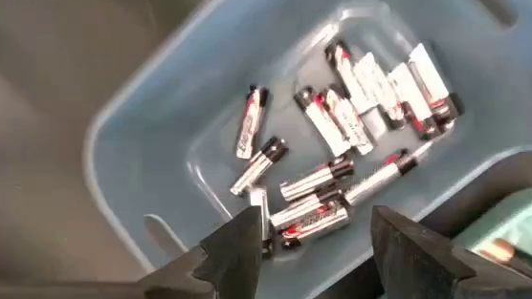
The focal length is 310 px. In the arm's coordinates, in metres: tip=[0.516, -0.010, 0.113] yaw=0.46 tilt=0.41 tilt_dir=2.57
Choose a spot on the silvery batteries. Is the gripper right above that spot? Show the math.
Silvery batteries: pixel (340, 175)
Going straight down, the gripper lands at: (328, 197)
Offset right in the picture ≈ 0.007 m
Offset up in the picture ≈ 0.013 m
Picture right, in the arm's axes = (cos(yaw), sin(yaw)) = (cos(0.46), sin(0.46)) = (0.896, 0.444)
Picture up, in the arm's axes = (-sin(yaw), cos(yaw)) = (-0.444, 0.896)
Move = offset right × picture right + offset up × picture up = 0.007 × (0.896, 0.444) + 0.013 × (-0.444, 0.896) = (0.001, 0.015) m
Target = tip + move = (0.516, -0.010) + (0.001, 0.015) = (0.517, 0.005) m
Distance to move = √(0.001² + 0.015²) = 0.015 m
Lined up (within 0.02 m)? 0.015 < 0.02, so yes
